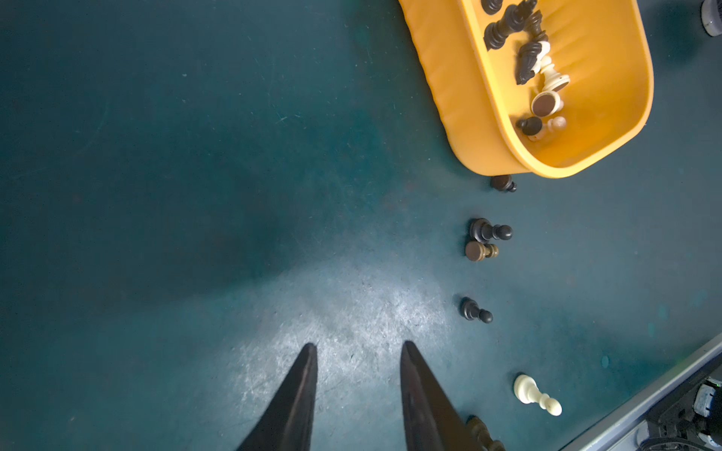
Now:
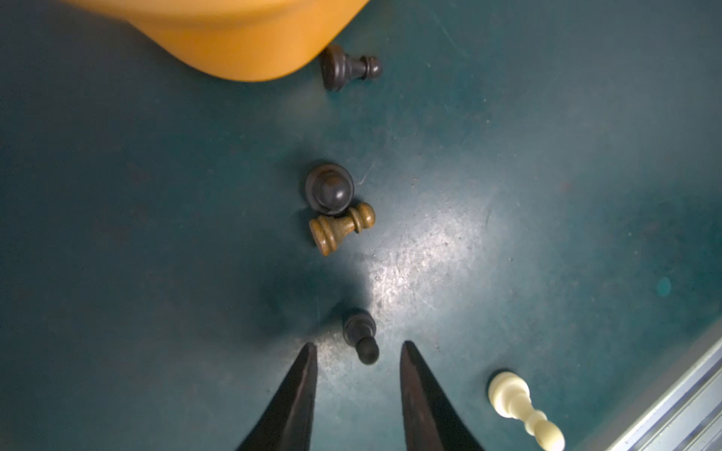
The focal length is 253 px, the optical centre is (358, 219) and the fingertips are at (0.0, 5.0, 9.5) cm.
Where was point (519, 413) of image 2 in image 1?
[534, 397]
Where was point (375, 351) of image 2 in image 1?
[489, 318]
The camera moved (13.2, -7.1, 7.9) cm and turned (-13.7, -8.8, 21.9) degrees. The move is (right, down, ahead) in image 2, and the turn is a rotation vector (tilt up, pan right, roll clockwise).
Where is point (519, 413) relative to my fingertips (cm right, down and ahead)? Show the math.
Same point in image 1: (534, 397)
Lens distortion: small
With the camera's turn undone = (534, 397) rotated by (13.7, 8.8, -21.9) degrees = (623, 253)
Shift in y = 253 - 413 = -160 px
Pixels from centre = 253 - 219 = 34 px
Depth = (focal length × move down - pixels from centre × move ahead) / shift = (253 × (-7.1) - 34 × 7.9) / (-160) = (-1796.3 - 268.6) / (-160) = -2064.9 / (-160) = 12.9 cm
Right of the camera ≈ 8.2 cm
Down from the camera ≈ 9.3 cm
From the fingertips = (right, down, depth) - fingertips = (8.2, 9.3, 12.9) - (0.0, 5.0, 9.5) = (8.2, 4.3, 3.4) cm
Between the fingers? no
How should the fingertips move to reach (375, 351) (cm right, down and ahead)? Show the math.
Same point in image 1: (489, 318)
Lens distortion: small
With the camera's turn undone = (489, 318) rotated by (13.7, 8.8, -21.9) degrees = (554, 195)
Shift in x = 554 - 375 = 179 px
Pixels from centre = 554 - 358 = 196 px
Depth = (focal length × move right - pixels from centre × move ahead) / shift = (253 × 13.2 - 196 × 7.9) / 179 = (3339.6 - 1548.4) / 179 = 1791.2 / 179 = 10.0 cm
Right of the camera ≈ 0.7 cm
Down from the camera ≈ 4.9 cm
From the fingertips = (right, down, depth) - fingertips = (0.7, 4.9, 10.0) - (0.0, 5.0, 9.5) = (0.7, -0.1, 0.5) cm
Between the fingers? maybe
